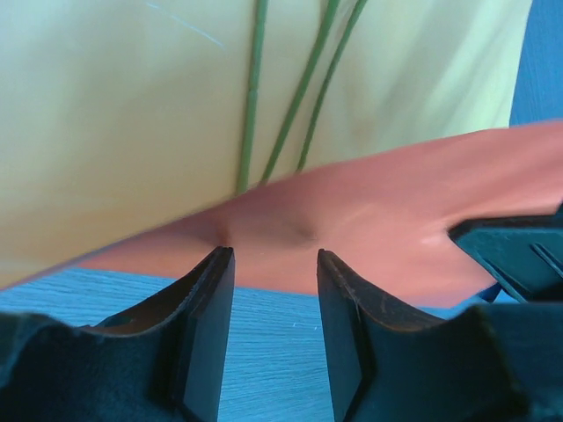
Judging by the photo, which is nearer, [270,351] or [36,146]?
[36,146]

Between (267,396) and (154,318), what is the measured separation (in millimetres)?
273

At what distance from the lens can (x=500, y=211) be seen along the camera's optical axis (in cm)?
16.4

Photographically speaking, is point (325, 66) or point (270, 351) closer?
point (325, 66)

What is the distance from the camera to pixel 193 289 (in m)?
0.094

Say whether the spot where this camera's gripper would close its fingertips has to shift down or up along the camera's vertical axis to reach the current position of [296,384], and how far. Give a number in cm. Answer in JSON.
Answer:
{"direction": "down", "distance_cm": 14.8}

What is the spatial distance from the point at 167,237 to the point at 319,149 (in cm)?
11.3

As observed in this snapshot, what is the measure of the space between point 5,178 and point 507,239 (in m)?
0.216

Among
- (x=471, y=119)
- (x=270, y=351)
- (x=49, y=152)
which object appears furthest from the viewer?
(x=471, y=119)

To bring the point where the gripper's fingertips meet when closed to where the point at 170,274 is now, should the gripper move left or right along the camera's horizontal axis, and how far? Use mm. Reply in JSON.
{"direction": "left", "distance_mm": 58}

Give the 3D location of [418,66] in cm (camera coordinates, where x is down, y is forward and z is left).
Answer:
(-11.3, 26.5, -10.5)

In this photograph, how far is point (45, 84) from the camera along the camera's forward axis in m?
0.123

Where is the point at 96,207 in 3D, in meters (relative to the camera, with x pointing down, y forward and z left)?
(-0.002, 0.151, 0.082)

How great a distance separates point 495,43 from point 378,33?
192 millimetres

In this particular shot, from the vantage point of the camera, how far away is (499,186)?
0.153 m

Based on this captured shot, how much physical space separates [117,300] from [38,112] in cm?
9.5

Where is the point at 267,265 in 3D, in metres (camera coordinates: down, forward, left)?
(0.033, 0.213, 0.009)

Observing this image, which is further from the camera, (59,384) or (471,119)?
(471,119)

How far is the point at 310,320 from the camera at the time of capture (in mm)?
306

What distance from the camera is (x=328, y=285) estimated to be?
10.8cm

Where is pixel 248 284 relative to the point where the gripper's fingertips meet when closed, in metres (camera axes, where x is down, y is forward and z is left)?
(0.030, 0.083, 0.019)

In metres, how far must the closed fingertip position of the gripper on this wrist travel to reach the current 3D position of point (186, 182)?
0.062

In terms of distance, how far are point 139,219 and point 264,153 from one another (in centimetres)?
7.7

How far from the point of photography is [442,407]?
0.042 metres

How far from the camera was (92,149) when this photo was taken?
141 mm

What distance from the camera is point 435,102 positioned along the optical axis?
30.1 cm

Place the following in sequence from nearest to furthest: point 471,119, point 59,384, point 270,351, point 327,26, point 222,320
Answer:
point 59,384 < point 222,320 < point 327,26 < point 270,351 < point 471,119
